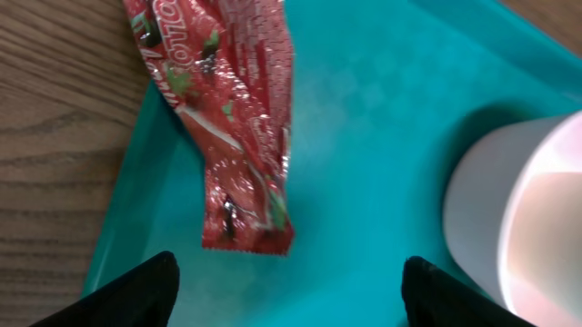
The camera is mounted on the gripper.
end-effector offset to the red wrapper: 2.8 centimeters to the left, then 6.4 centimeters up, then 4.7 centimeters forward
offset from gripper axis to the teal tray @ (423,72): 7.2 centimeters to the right, then 4.7 centimeters up
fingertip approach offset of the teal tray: 9.5 centimeters
